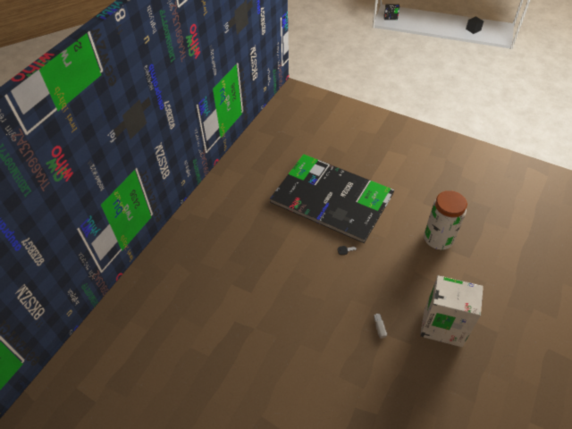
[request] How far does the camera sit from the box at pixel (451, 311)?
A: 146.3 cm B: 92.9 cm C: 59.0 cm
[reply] B
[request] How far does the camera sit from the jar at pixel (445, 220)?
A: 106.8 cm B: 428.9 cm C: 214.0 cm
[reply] A
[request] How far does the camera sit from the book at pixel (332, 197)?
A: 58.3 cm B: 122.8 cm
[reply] B
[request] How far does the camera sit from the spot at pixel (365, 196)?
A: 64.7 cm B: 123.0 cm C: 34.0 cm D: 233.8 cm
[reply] B
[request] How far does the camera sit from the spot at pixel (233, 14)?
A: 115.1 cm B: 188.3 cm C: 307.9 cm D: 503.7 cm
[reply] A
